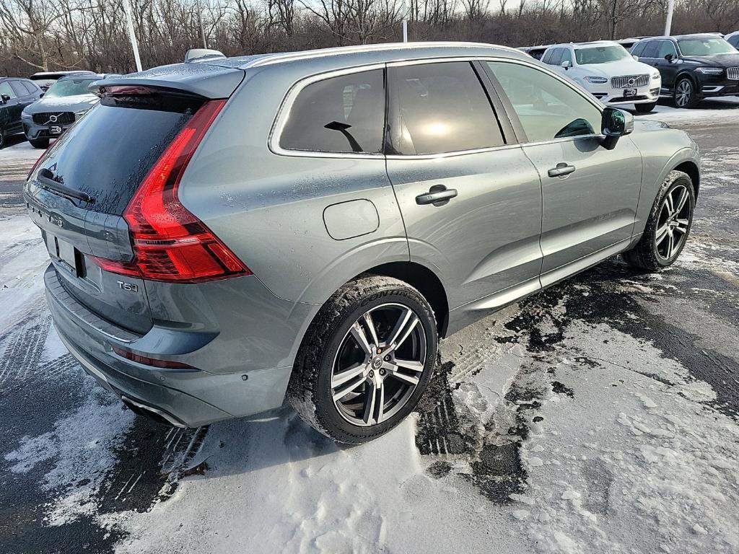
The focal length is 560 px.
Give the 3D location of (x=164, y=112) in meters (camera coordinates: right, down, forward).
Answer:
(-0.84, -0.67, 2.27)

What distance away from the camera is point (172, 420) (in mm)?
2191

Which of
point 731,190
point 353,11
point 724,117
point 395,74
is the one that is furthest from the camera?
point 353,11

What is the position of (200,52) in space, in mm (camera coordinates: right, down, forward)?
(-1077, -1437, 3559)

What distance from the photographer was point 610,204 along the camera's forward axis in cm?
366

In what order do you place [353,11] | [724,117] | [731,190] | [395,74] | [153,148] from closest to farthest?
[153,148]
[395,74]
[731,190]
[724,117]
[353,11]

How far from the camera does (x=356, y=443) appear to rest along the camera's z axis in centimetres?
257

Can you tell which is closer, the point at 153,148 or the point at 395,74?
the point at 153,148

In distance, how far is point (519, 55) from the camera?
3.33 m

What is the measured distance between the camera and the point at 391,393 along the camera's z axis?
2746mm

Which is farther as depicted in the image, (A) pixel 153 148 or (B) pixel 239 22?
(B) pixel 239 22

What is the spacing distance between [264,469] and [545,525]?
1.21 meters

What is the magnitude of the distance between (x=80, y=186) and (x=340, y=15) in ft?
104

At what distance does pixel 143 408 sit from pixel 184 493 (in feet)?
1.52

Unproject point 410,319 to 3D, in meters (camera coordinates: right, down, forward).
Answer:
(0.20, 0.20, 2.66)

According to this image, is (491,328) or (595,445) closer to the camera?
(595,445)

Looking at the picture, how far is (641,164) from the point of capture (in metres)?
3.83

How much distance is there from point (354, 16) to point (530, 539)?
32368 millimetres

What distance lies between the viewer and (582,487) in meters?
2.27

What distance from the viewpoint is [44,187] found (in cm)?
254

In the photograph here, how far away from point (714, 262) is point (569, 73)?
36.2 feet

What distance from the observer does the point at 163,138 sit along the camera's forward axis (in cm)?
216

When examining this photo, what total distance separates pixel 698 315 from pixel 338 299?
269 centimetres
